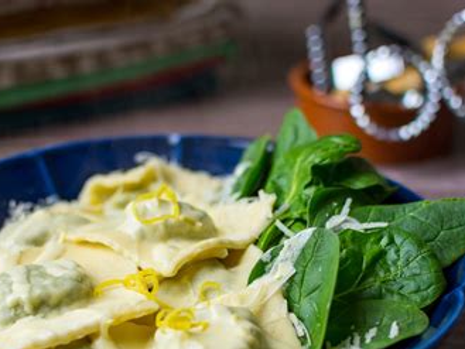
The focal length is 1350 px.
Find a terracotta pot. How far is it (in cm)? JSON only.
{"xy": [380, 113], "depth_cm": 74.7}
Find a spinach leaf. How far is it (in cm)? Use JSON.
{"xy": [438, 222], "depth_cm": 53.8}
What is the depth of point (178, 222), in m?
0.556
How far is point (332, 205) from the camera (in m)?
0.550
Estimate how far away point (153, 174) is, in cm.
64.2
